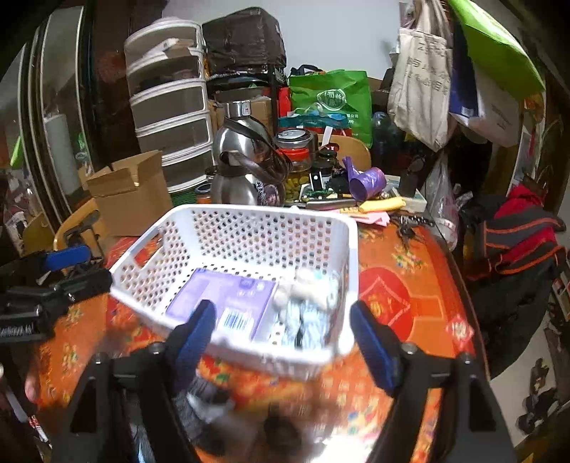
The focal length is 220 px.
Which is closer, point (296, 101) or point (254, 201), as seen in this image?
point (254, 201)

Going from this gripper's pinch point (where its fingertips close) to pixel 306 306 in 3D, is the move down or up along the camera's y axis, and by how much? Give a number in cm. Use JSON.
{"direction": "down", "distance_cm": 3.6}

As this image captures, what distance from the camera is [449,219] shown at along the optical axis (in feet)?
1.91

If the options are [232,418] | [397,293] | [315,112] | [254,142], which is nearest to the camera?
[232,418]

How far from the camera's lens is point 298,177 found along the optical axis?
20.54 inches

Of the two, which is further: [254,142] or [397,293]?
[254,142]

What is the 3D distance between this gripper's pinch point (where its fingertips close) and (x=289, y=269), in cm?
24.1

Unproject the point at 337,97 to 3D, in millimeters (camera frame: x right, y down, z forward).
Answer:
(237, -634, 764)

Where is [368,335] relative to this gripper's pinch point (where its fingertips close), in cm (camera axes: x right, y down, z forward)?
(3.8, 0.5, -4.1)

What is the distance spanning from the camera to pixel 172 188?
56.1cm

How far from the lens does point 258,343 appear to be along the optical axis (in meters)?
0.16

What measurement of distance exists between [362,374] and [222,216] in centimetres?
31.9

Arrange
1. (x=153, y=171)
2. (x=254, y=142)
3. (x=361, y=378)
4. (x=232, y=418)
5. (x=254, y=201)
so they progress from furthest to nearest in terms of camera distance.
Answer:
(x=153, y=171) > (x=254, y=201) > (x=254, y=142) > (x=361, y=378) > (x=232, y=418)

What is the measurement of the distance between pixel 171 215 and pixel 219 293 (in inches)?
7.06

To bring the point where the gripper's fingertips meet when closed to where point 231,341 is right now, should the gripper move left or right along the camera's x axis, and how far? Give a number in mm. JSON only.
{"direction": "left", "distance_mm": 42}

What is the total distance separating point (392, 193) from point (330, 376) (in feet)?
1.69

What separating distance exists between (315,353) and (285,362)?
41 millimetres

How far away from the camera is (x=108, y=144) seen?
727 mm

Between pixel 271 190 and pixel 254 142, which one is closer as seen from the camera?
pixel 254 142

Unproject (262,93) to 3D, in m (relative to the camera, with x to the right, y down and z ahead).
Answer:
(-0.085, -0.633, 0.759)

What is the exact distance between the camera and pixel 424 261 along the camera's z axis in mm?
380

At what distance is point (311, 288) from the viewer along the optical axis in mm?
252

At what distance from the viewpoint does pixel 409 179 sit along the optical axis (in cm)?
49.7

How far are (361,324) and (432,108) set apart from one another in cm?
68.8

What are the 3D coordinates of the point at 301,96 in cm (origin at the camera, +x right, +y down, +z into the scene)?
(8.8, -69.2, 85.0)

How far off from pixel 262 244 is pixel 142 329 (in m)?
0.26

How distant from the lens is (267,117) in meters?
0.83
